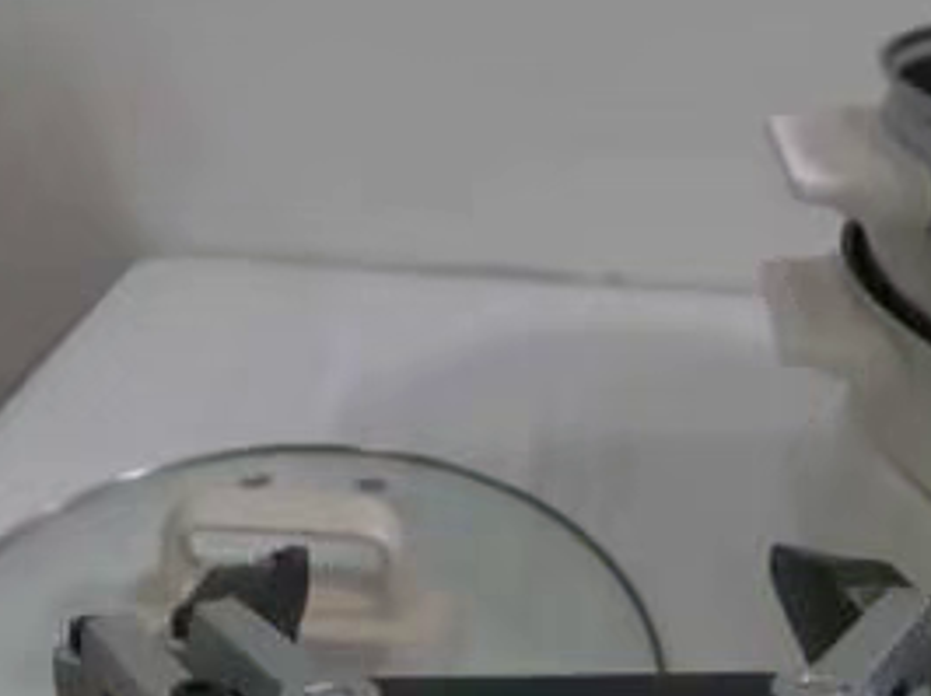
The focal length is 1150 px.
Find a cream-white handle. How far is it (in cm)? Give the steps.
Pixel: (848, 169)
Edge pixels: (782, 166), (922, 166)
Span in pixels = 922 - 782 = 140 px
True span ≈ 4.4 cm
Distance = focal length · true span / span in pixels = 1150 · 4.4 / 140 = 36.1 cm
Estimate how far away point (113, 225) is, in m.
0.774
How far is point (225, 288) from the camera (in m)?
0.730
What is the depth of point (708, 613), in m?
0.469
